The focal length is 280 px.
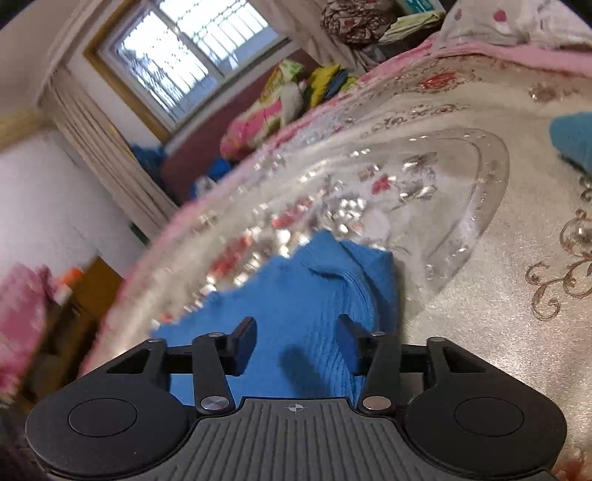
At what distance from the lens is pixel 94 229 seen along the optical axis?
6.213 feet

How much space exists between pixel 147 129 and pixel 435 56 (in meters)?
2.305

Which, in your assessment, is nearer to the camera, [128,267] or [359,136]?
[359,136]

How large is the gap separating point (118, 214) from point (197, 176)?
2.946ft

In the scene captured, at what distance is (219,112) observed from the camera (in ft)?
6.078

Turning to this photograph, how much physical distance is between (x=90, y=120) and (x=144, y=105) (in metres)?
0.536

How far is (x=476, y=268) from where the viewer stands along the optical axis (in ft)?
0.513

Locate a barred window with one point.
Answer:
(192, 48)

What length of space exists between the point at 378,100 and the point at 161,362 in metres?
0.676

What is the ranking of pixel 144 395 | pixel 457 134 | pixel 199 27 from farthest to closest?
pixel 199 27, pixel 457 134, pixel 144 395

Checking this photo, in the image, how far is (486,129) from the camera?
0.825ft

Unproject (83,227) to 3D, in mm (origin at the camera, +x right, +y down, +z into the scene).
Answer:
(-1774, -239, 1792)

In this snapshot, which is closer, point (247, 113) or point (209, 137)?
point (247, 113)

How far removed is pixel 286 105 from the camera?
1.404 m

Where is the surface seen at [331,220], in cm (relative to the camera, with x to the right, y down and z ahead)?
(4.2, -4.4, 33.2)

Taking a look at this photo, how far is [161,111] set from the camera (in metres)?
2.069

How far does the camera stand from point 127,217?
7.389 ft

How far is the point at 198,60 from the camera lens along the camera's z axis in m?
1.830
